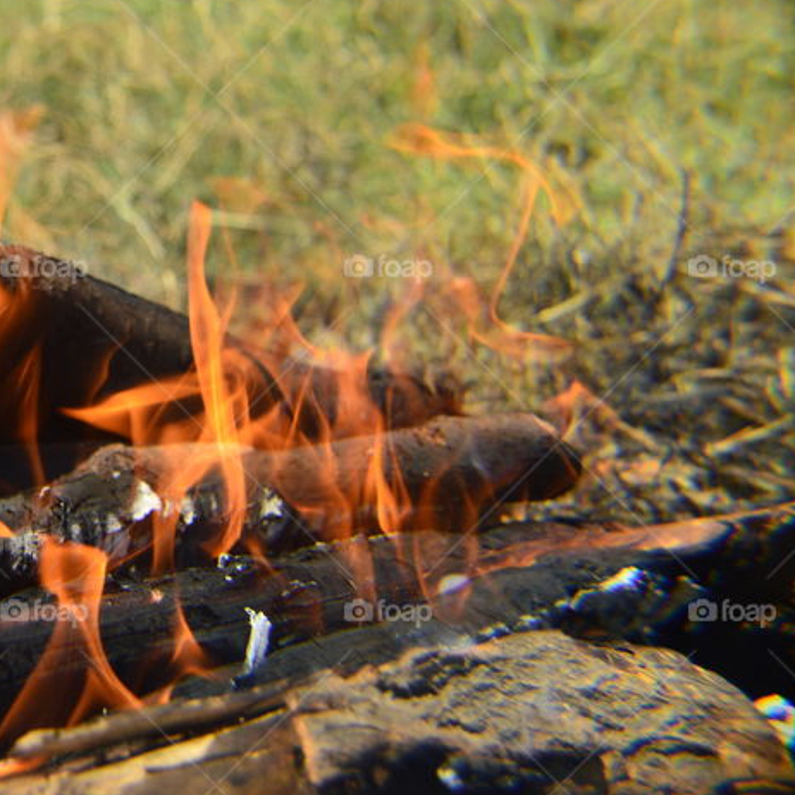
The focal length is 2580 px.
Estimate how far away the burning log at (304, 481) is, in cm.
120.7
